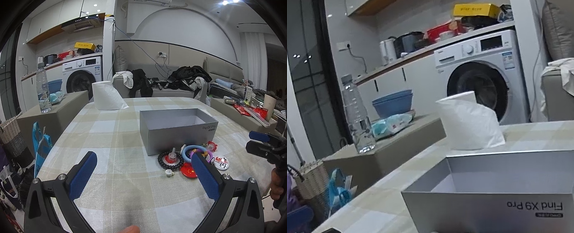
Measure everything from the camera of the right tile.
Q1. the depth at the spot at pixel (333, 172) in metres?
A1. 0.58 m

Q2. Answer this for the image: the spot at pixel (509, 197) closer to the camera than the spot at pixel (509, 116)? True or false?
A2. true

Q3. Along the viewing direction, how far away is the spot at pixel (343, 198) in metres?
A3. 0.51 m

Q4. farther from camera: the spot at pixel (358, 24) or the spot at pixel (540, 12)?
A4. the spot at pixel (358, 24)

